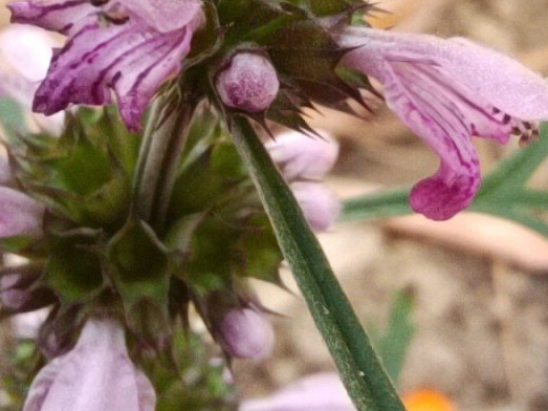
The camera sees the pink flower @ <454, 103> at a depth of 15.7 centimetres.
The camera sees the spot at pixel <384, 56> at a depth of 15.6 centimetres.
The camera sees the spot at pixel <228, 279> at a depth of 17.8 centimetres.
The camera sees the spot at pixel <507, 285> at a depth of 34.1 centimetres.
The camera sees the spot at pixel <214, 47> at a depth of 15.3 centimetres.
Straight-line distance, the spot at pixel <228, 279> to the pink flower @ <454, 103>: 3.6 centimetres.
